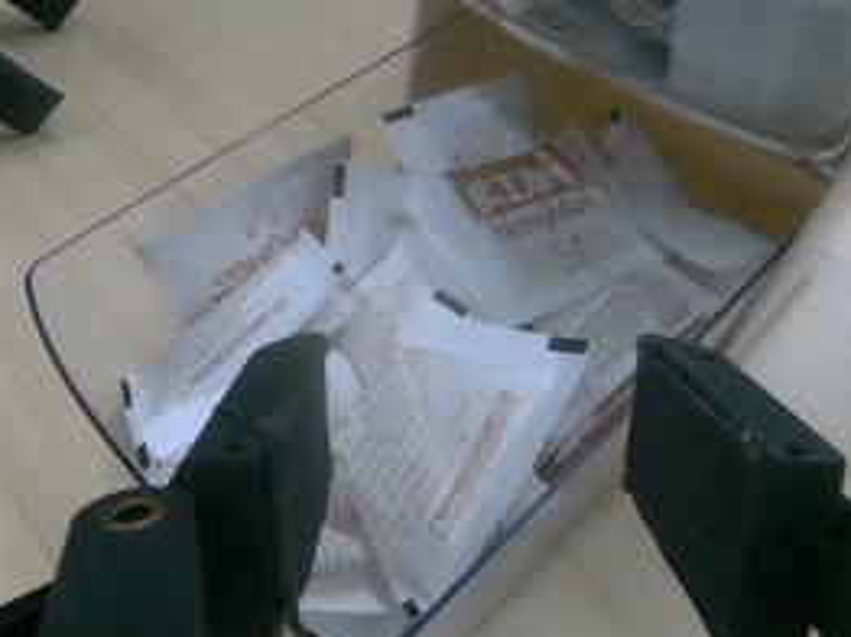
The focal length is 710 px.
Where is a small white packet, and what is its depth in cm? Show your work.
Position in the image: (199, 258)
Opposite edges: (159, 288), (329, 175)
Size in pixels = √((329 − 159)² + (288 − 175)²) = 204 px
Actual size ≈ 5.7 cm
Depth = focal length × actual size / size in pixels = 710 × 5.7 / 204 = 19.8 cm
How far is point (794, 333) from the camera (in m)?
0.261
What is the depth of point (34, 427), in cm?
20.1
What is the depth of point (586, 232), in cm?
19.5
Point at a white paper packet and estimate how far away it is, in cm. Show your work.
Position in the image: (436, 450)
Opposite edges: (366, 391), (517, 487)
Size in pixels = √((517 − 366)² + (487 − 391)²) = 179 px
Actual size ≈ 3.7 cm
Depth = focal length × actual size / size in pixels = 710 × 3.7 / 179 = 14.7 cm
